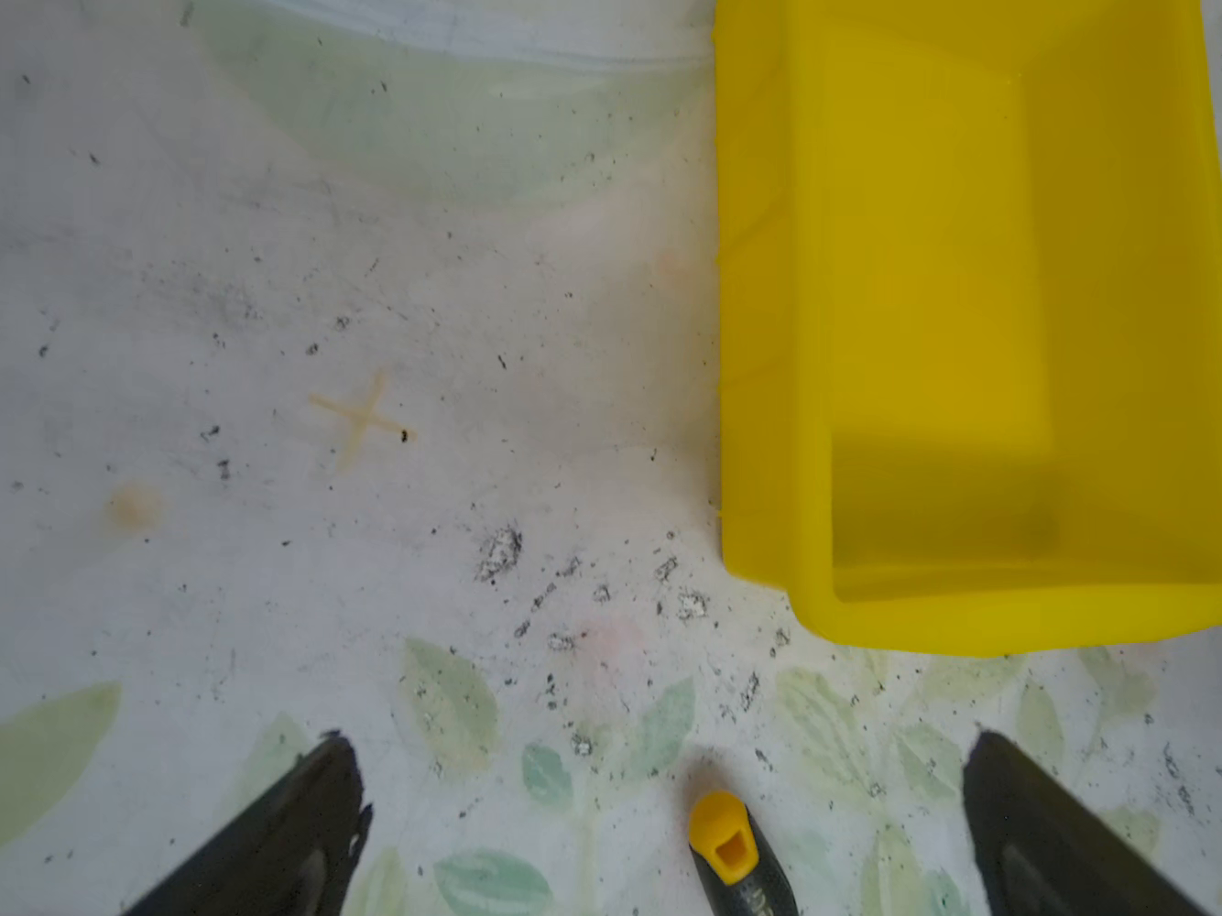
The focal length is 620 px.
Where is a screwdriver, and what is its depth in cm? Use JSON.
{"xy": [740, 872], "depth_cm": 19.0}
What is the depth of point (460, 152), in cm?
21.7
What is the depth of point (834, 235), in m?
0.254
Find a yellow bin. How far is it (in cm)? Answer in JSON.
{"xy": [991, 452], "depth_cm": 26.7}
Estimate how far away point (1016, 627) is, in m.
0.176
